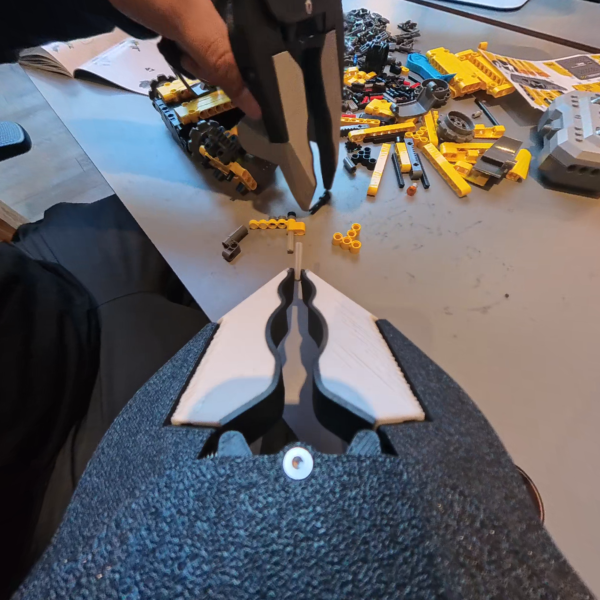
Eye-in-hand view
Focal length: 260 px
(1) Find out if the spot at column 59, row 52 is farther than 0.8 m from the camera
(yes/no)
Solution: No.
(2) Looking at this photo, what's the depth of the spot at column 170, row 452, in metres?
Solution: 0.057 m.
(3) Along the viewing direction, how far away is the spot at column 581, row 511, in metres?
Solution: 0.127 m.
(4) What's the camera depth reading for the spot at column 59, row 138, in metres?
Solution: 1.509 m.
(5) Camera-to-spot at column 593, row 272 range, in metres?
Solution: 0.187 m.
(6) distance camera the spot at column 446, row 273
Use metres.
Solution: 0.193 m.
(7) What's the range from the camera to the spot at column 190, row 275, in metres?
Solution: 0.204 m.
